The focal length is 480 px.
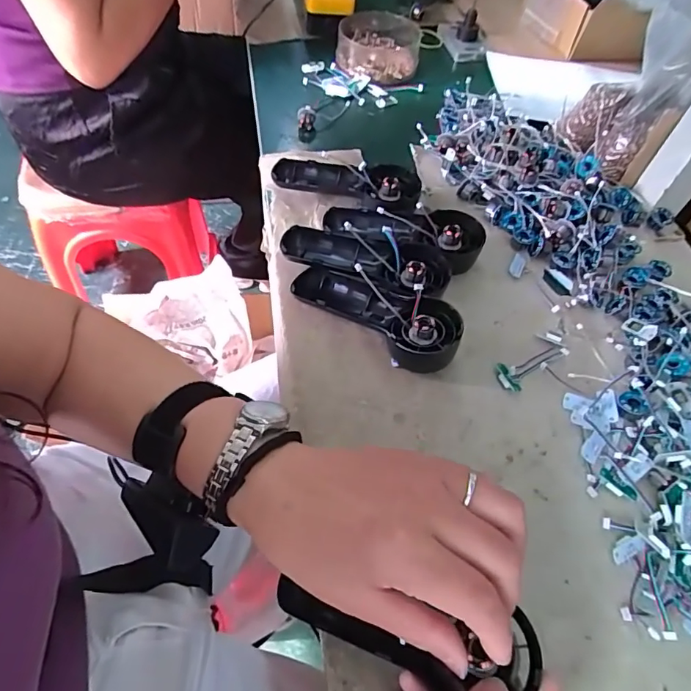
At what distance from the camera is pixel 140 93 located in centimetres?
73.2

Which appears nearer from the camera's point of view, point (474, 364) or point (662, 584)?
point (662, 584)

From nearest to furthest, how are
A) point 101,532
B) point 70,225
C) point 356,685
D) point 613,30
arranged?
1. point 356,685
2. point 101,532
3. point 613,30
4. point 70,225

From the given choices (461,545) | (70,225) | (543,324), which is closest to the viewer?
(461,545)

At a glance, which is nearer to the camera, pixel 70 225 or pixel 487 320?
pixel 487 320

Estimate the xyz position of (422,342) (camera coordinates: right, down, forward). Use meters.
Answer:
(0.063, -0.003, 0.395)

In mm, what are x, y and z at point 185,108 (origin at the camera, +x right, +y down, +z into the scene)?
(-262, -389, 794)

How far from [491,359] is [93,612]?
34.3 cm

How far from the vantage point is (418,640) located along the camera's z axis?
0.24 m

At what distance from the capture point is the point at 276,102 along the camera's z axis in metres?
0.62

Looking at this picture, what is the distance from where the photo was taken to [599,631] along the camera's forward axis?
1.012ft

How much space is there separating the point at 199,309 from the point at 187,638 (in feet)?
2.05

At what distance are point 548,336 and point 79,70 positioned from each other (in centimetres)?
66.8

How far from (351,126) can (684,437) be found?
493 mm

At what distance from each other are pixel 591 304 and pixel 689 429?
5.27 inches

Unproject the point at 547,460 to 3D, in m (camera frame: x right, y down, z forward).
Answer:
(0.155, 0.088, 0.371)

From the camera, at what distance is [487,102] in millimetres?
610

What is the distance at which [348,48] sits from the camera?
0.67m

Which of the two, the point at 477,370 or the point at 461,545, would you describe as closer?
the point at 461,545

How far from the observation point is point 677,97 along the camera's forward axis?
0.50 meters

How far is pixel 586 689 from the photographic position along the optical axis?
291 mm

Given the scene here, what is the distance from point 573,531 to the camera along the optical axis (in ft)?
1.12

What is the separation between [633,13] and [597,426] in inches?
24.19
